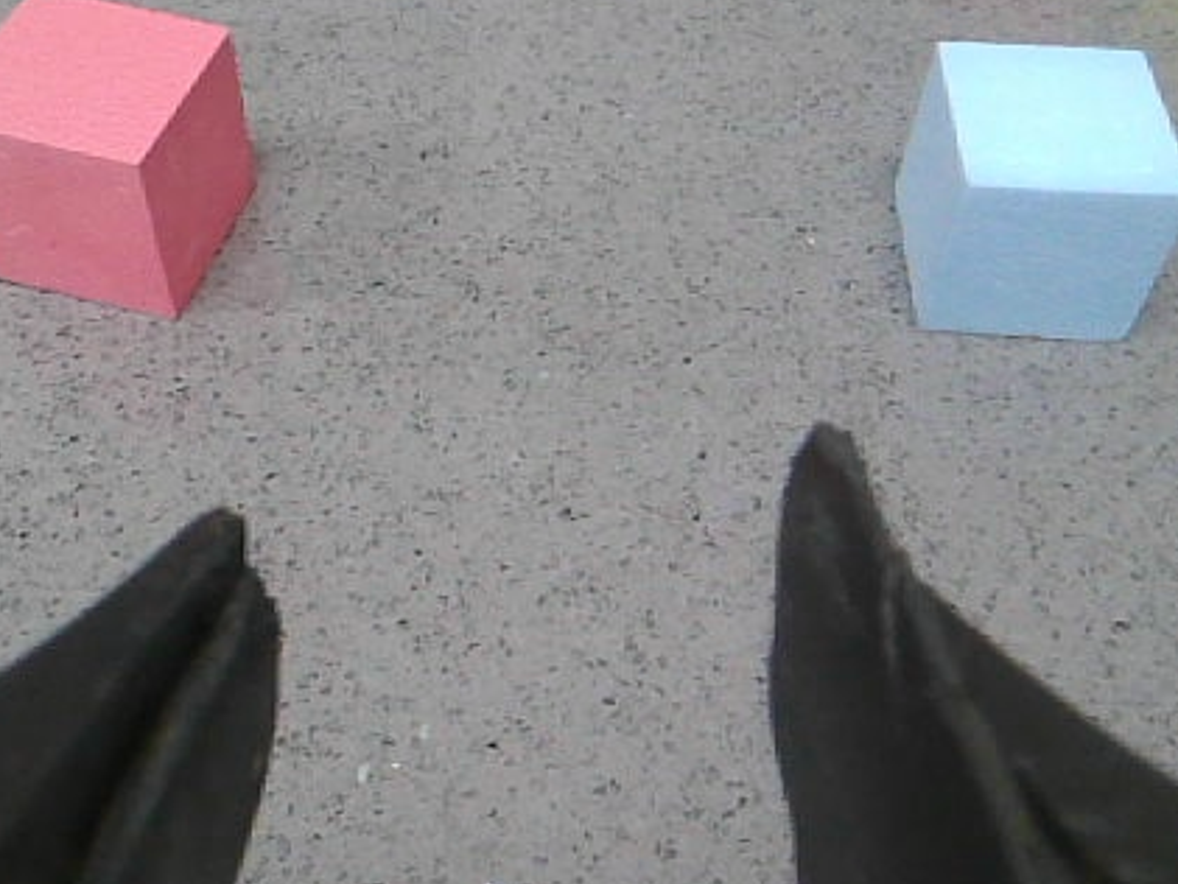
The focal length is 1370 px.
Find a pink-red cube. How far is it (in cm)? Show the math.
Pixel: (90, 135)
Opposite edges: (59, 289), (125, 5)
Size in the image = sqrt((125 - 59)^2 + (289 - 5)^2) = 292 px
True size ≈ 8.2 cm
Distance = focal length * true size / size in the image = 1370 * 8.2 / 292 = 38.5 cm
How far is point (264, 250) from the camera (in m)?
0.414
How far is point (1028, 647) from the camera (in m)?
0.331
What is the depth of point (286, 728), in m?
0.313
